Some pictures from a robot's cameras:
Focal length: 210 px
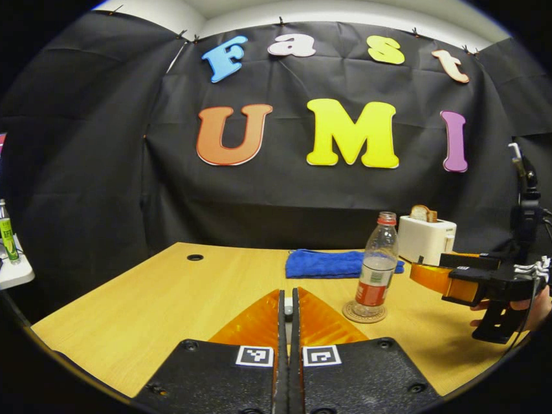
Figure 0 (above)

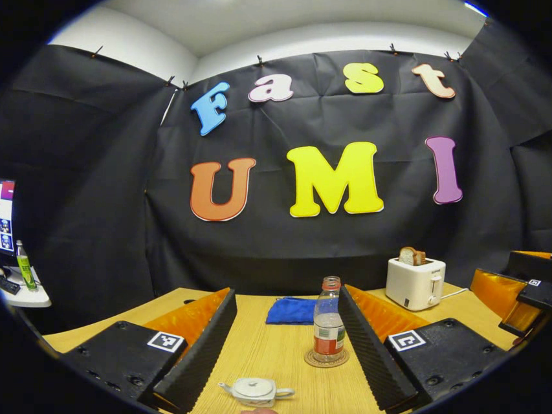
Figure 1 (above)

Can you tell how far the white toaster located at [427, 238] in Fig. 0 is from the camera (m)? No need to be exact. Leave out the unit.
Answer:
0.46
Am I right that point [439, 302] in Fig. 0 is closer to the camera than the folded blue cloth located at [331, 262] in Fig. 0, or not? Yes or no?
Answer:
Yes.
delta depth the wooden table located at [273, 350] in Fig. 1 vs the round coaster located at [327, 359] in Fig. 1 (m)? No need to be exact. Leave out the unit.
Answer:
0.08
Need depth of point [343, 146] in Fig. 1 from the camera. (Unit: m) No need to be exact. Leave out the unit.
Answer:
0.72
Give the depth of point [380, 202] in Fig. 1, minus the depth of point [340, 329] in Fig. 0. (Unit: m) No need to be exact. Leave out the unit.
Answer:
0.56
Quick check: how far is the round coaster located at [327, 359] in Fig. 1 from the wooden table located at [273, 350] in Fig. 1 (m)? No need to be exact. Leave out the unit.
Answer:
0.13
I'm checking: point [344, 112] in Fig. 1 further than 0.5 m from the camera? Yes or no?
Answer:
Yes.
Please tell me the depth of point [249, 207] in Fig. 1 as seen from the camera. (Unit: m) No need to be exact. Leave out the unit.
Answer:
0.78
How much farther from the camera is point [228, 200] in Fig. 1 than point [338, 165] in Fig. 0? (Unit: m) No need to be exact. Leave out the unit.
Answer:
0.14
